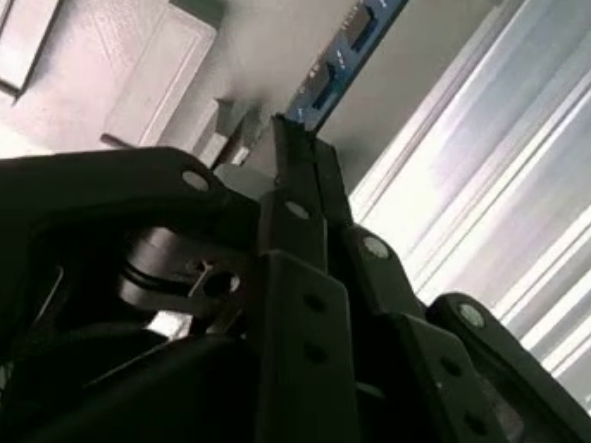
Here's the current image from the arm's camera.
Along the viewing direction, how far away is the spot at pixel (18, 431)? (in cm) Roughly 6.6 centimeters.
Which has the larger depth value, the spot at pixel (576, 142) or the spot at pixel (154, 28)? My answer is the spot at pixel (576, 142).
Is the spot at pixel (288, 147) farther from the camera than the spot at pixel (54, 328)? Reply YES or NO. YES.
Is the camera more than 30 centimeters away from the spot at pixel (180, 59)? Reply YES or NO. NO.
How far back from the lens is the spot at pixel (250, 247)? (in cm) Close to 11.4 centimeters.
